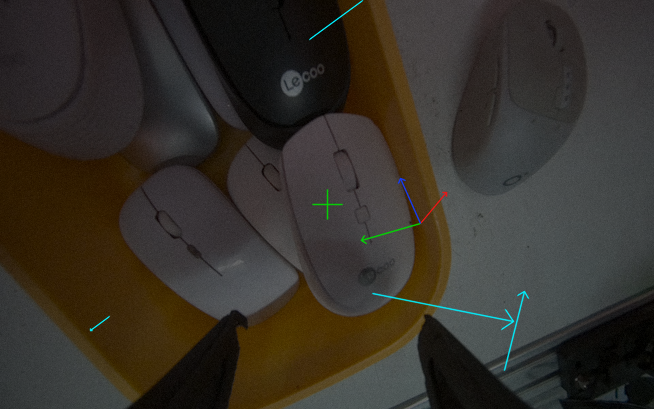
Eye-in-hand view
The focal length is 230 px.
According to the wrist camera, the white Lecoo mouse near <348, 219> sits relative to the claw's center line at 3.6 cm up.
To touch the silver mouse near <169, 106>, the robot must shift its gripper 7.6 cm left, 7.7 cm up and 5.6 cm forward.
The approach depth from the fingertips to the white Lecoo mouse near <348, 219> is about 2.4 cm.
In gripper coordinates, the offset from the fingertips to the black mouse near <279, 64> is 1.9 cm left, 9.2 cm up and 4.1 cm forward.
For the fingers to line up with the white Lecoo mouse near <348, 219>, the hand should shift 0.9 cm right.
